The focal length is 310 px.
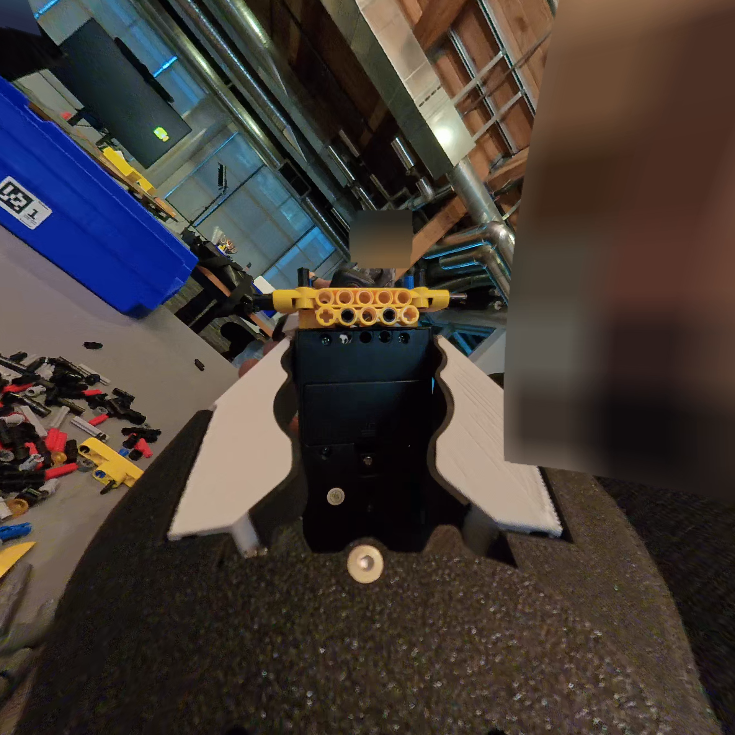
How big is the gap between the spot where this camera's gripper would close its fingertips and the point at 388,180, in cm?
468.1

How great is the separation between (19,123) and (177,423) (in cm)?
32.8

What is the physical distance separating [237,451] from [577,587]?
7.4 cm

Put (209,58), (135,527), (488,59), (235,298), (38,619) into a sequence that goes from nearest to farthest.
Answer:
(135,527) < (38,619) < (235,298) < (488,59) < (209,58)

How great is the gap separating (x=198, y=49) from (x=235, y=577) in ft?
23.198

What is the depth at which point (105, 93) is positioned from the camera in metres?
4.119

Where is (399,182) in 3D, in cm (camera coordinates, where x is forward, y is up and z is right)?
(395.3, 236.8, 41.0)

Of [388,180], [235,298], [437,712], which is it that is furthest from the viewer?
[388,180]

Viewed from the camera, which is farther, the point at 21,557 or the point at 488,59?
the point at 488,59

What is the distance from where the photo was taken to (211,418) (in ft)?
0.284

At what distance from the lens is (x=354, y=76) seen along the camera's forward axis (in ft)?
10.870

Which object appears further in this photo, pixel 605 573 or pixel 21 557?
pixel 21 557

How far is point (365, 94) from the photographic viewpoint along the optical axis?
337.9cm

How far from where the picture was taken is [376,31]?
2079 millimetres

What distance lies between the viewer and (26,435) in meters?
0.163

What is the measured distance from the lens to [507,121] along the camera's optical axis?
269.4 cm

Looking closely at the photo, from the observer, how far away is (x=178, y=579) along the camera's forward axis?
0.053 m

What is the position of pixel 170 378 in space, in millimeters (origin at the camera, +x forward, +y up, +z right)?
(353, -12, -226)

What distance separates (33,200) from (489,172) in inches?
140.72

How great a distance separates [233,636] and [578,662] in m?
0.048

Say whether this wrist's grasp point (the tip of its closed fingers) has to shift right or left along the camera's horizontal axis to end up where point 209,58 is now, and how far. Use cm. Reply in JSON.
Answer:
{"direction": "left", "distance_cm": 238.7}

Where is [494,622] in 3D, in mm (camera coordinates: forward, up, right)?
(45, -38, 19)

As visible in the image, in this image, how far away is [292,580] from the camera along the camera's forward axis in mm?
50

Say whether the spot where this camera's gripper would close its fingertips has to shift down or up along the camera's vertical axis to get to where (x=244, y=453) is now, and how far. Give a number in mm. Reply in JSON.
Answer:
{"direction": "down", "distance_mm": 36}

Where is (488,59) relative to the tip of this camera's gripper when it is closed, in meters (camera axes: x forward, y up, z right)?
(2.307, 2.445, 0.963)

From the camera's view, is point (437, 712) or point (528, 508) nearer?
point (437, 712)

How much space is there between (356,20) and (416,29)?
0.534 metres
